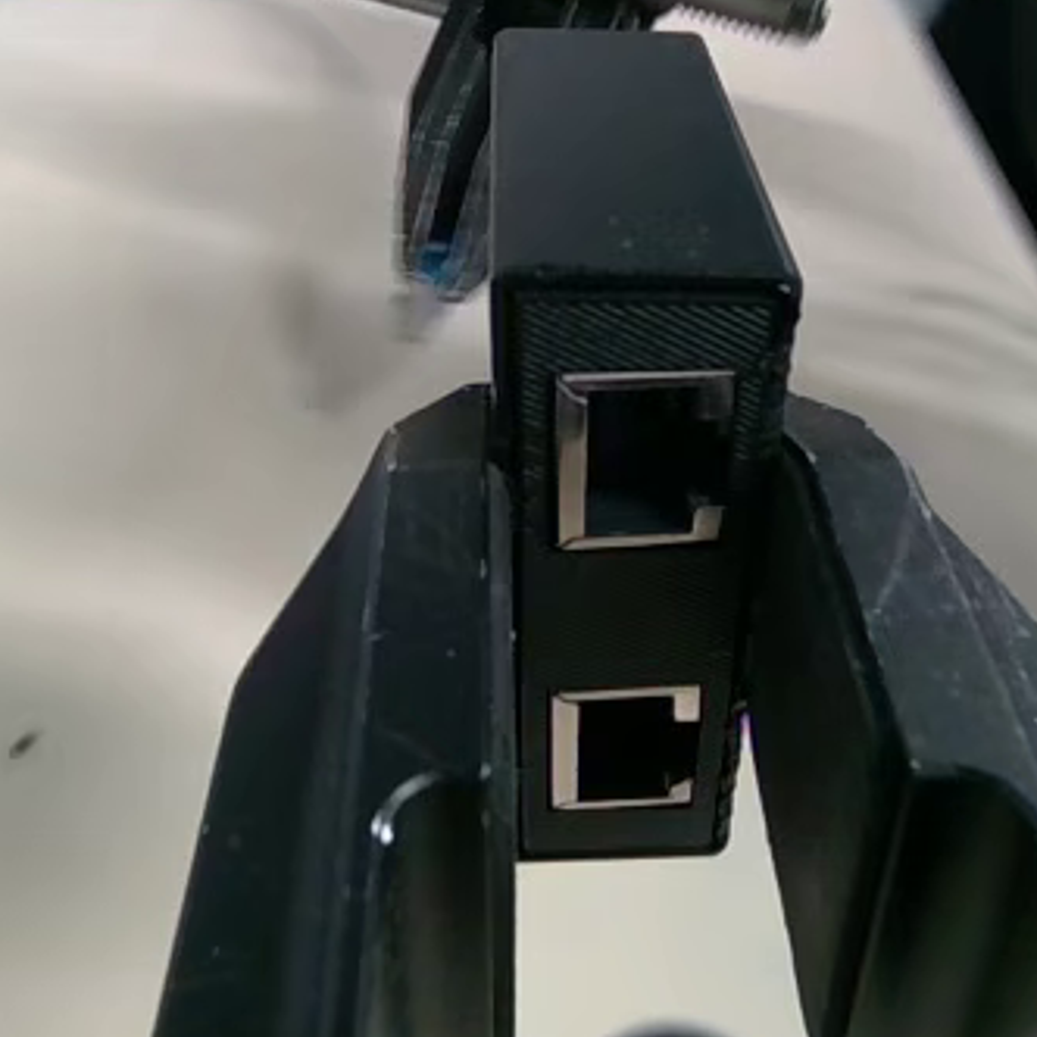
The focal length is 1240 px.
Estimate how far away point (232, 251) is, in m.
0.324
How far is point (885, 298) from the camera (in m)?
0.398
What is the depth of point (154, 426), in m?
0.267
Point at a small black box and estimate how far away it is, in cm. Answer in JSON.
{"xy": [645, 267], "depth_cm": 7.5}
